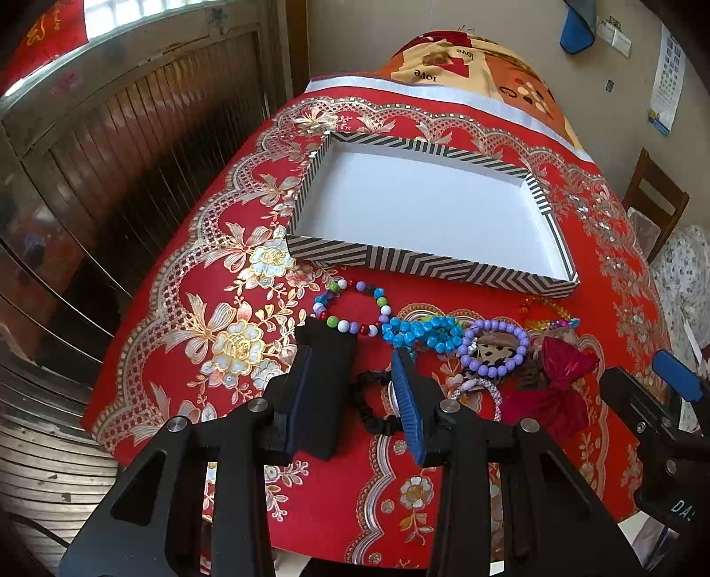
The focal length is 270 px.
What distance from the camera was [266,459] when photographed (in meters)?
0.066

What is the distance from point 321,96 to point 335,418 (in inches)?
22.19

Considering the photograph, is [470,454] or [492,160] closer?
[470,454]

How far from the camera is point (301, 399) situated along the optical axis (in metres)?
0.086

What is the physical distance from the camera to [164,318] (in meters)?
0.241

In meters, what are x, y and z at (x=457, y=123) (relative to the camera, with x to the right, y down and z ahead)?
(0.202, -0.320, 0.423)

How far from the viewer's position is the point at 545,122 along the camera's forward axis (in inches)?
16.63

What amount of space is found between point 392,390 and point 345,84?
0.573 meters

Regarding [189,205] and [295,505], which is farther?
[189,205]

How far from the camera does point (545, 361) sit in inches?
7.86

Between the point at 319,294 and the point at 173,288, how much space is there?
16.8cm

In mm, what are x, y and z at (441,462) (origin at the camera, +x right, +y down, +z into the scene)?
(26, 49, 65)

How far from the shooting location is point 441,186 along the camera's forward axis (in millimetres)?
352

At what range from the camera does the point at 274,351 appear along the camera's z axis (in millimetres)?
231

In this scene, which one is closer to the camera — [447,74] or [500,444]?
[500,444]

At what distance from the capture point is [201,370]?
8.53 inches

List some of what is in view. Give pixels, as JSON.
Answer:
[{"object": "purple bead bracelet", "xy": [495, 351]}, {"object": "multicolour bead bracelet", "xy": [355, 306]}, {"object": "black hair tie", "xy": [377, 404]}, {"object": "blue bead strand", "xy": [422, 333]}]

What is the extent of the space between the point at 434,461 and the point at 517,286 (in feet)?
0.820
